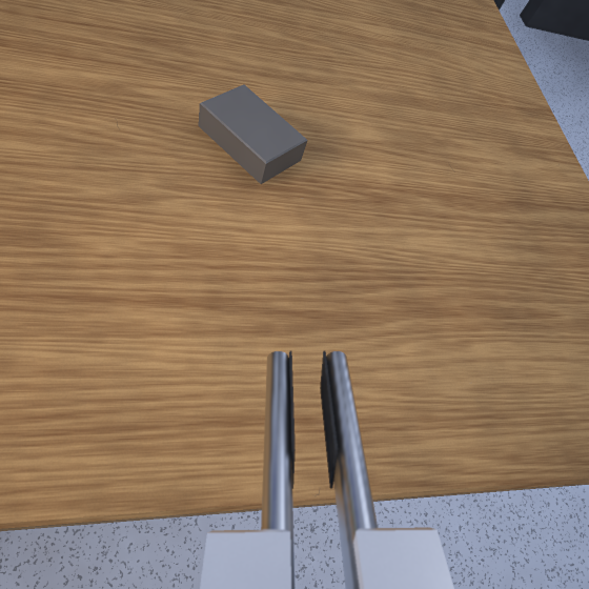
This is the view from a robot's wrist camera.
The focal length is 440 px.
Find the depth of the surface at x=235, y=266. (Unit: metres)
0.276 m.
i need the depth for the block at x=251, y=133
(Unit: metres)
0.306 m.
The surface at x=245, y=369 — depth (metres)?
0.245 m.
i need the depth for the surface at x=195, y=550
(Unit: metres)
0.775 m.
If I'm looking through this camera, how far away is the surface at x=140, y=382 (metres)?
0.229 m.
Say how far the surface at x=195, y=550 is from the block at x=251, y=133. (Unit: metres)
0.751 m.
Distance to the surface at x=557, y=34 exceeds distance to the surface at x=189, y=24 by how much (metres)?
1.779 m.
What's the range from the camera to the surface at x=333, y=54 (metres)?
0.415 m.
